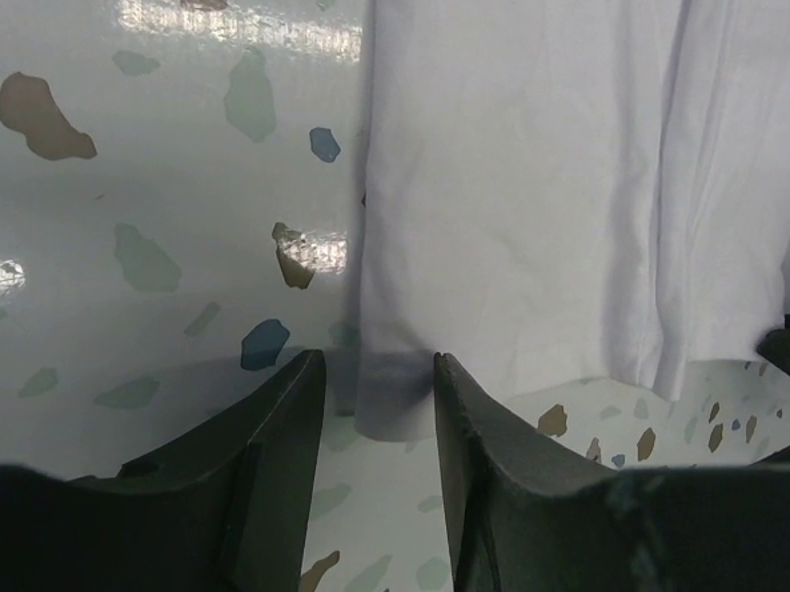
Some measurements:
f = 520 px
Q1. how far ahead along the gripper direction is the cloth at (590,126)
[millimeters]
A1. 80

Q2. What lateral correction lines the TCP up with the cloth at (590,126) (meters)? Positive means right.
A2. +0.074

